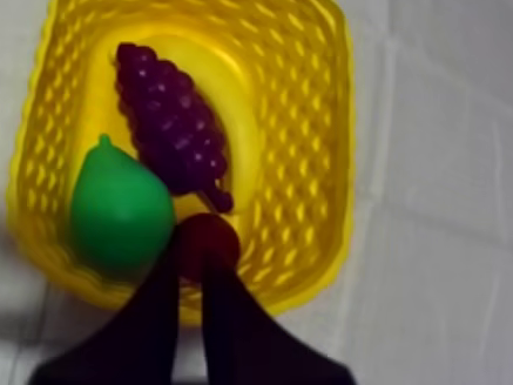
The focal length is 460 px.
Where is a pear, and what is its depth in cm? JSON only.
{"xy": [123, 220], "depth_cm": 24.9}
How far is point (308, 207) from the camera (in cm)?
27.5
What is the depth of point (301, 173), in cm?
28.7
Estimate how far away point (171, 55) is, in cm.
32.5
